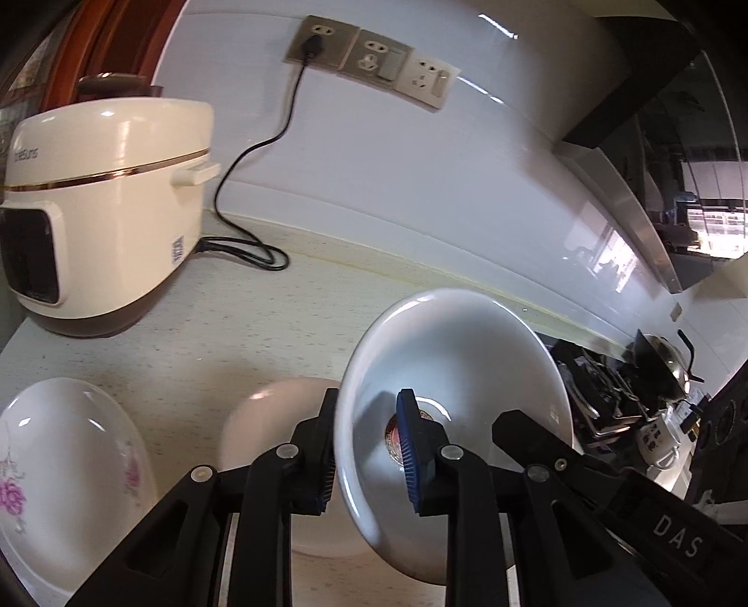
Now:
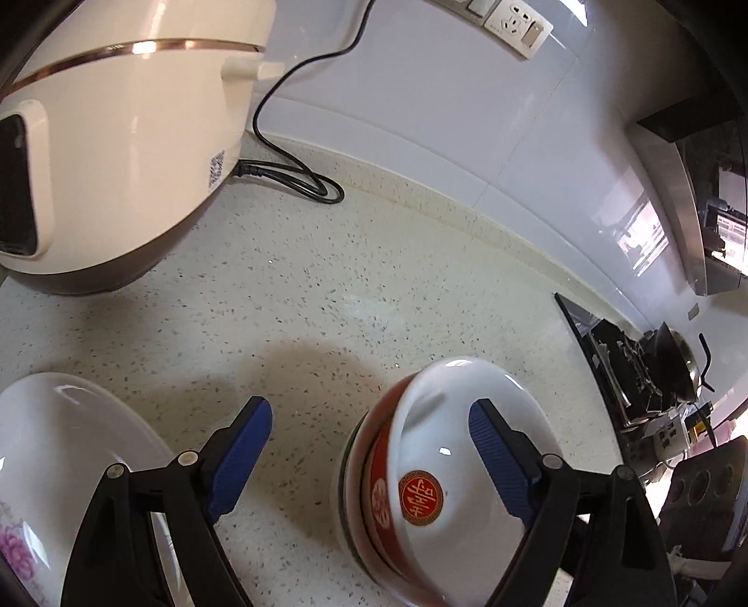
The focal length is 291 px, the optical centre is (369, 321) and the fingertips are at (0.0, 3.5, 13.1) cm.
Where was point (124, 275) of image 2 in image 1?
[115, 326]
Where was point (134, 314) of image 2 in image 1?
[122, 353]
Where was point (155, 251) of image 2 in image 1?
[137, 310]
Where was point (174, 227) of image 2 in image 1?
[148, 293]
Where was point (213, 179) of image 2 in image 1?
[176, 258]
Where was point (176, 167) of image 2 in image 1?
[146, 251]
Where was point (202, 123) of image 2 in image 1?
[162, 219]
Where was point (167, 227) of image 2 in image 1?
[143, 293]
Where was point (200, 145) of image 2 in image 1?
[162, 234]
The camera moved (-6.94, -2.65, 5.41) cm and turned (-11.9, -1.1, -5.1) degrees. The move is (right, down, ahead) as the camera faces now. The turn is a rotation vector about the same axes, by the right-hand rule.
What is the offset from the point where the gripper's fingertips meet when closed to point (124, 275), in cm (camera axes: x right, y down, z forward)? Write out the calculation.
In image 1: (115, 326)
Lens distortion: too large to triangulate
Depth: about 14.2 cm
Right of the camera: about -16.5 cm
Down from the camera: about -3.1 cm
Offset = (right, down, depth) - fingertips = (-16.5, -3.1, 14.2) - (0.0, 3.5, 13.1) = (-16.5, -6.6, 1.1) cm
Is that point where the fingertips would close? no
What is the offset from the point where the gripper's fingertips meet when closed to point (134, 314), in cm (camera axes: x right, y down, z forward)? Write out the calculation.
In image 1: (122, 353)
Lens distortion: too large to triangulate
Depth: about 15.0 cm
Right of the camera: about -15.9 cm
Down from the camera: about -0.5 cm
Offset = (right, down, depth) - fingertips = (-15.9, -0.5, 15.0) - (0.0, 3.5, 13.1) = (-15.9, -4.0, 1.9) cm
Is that point where the fingertips would close? no
